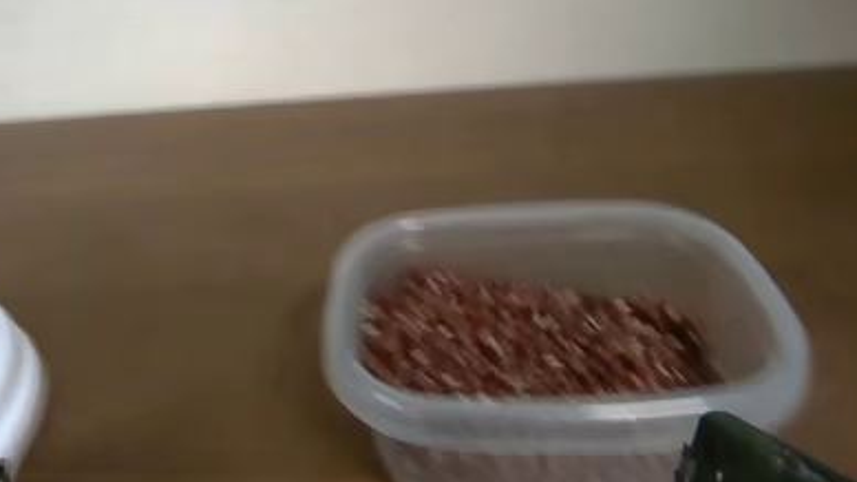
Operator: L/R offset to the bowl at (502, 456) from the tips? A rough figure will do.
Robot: Roughly 5 cm to the right for the bowl at (502, 456).
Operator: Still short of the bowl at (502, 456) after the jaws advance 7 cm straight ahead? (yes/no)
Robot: Yes
